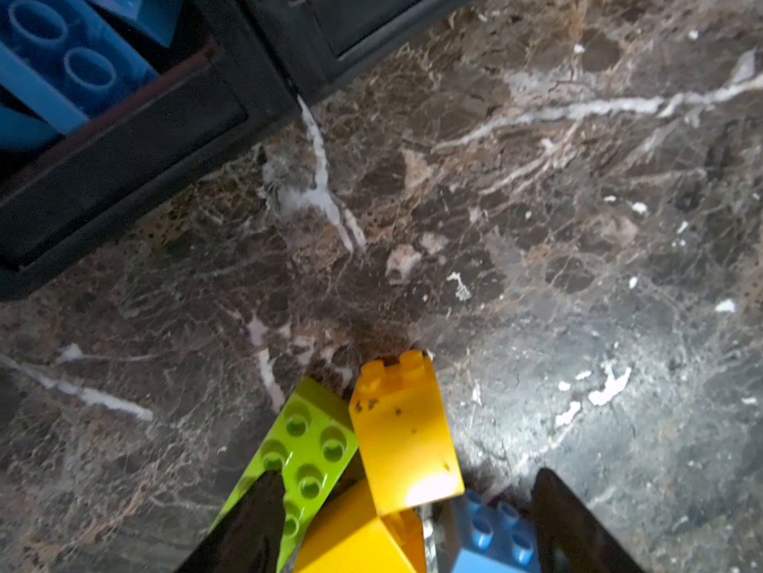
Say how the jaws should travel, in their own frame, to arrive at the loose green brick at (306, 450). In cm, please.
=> 3.5 cm left; 2.9 cm down; 3.7 cm forward
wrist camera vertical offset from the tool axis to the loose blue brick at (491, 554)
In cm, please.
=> 5.5 cm down
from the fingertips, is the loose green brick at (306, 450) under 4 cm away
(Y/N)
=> N
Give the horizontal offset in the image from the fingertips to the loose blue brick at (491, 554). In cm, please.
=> 3.3 cm right
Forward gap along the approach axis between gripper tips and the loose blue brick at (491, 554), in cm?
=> approx. 1.6 cm
